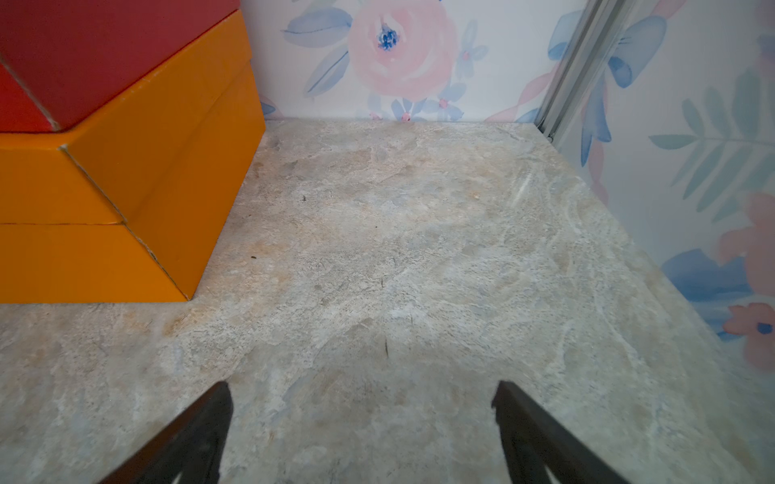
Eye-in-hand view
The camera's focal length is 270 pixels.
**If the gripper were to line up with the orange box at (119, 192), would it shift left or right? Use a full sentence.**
To bring the tool in line with the orange box at (119, 192), nudge it left.

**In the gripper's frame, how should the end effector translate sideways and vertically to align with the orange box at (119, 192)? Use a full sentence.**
To center the orange box at (119, 192) on the tool axis, the gripper moves 12.7 cm to the left and 4.8 cm up.

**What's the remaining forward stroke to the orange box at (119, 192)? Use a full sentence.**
Counting only the direction the gripper points, the orange box at (119, 192) is ahead of the jaw tips by 6.9 cm.

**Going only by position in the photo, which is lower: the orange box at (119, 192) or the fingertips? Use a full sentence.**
The fingertips are lower in the photo.

